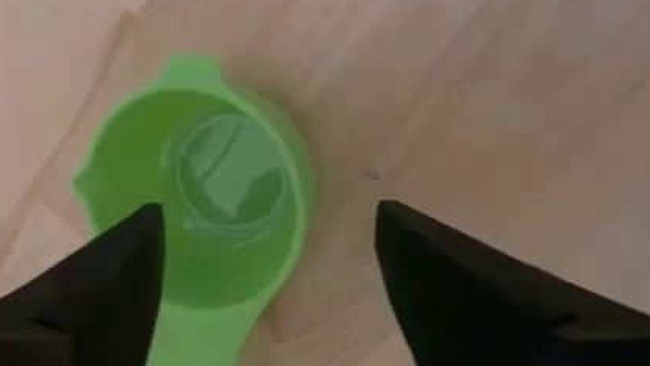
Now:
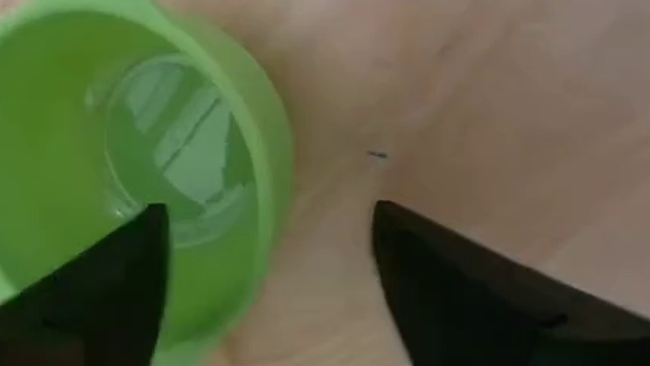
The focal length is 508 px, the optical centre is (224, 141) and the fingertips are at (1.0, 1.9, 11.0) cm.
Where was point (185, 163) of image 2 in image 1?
[237, 187]
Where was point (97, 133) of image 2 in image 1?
[173, 168]
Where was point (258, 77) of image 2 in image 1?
[290, 127]
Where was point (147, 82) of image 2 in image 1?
[210, 132]
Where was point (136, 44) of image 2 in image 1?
[204, 106]
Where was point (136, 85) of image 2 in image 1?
[202, 134]
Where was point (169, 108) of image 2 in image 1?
[224, 150]
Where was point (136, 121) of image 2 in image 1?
[201, 159]
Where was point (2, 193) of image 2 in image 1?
[115, 208]
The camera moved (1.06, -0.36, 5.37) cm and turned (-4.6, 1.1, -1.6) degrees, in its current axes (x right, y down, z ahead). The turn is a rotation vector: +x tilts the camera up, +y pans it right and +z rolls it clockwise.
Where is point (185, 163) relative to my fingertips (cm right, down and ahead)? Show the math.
In image 1: (237, 187)
Lens distortion: small
Corrected for the turn = (237, 187) rotated by (4.6, -1.1, 1.6) degrees = (226, 146)
Parallax in x = 226 - 185 = 41 px
Pixels from centre = 226 - 224 = 2 px
Depth = (focal length * move right - pixels from centre * move ahead) / parallax = (508 * 1.06 - 2 * 5.37) / 41 = (538.48 - 10.74) / 41 = 527.74 / 41 = 12.9 cm
Right of the camera = (x - centre x) * depth / focal length = (185 - 224) * 12.9 / 508 = -1.0 cm
Down from the camera = (y - centre y) * depth / focal length = (163 - 141) * 12.9 / 508 = 0.6 cm
Offset = (right, down, depth) - fingertips = (-1.0, 0.6, 12.9) - (1.0, 1.9, 11.0) = (-2.0, -1.3, 1.9) cm
Between the fingers? no
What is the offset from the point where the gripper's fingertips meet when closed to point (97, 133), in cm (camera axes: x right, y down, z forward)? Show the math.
In image 1: (173, 168)
Lens distortion: small
Corrected for the turn = (173, 168) rotated by (4.6, -1.1, 1.6) degrees = (163, 126)
Parallax in x = 163 - 97 = 66 px
Pixels from centre = 163 - 224 = -61 px
Depth = (focal length * move right - pixels from centre * move ahead) / parallax = (508 * 1.06 - (-61) * 5.37) / 66 = (538.48 - (-327.57)) / 66 = 866.05 / 66 = 13.1 cm
Right of the camera = (x - centre x) * depth / focal length = (97 - 224) * 13.1 / 508 = -3.3 cm
Down from the camera = (y - centre y) * depth / focal length = (133 - 141) * 13.1 / 508 = -0.2 cm
Offset = (right, down, depth) - fingertips = (-3.3, -0.2, 13.1) - (1.0, 1.9, 11.0) = (-4.3, -2.1, 2.1) cm
Between the fingers? no
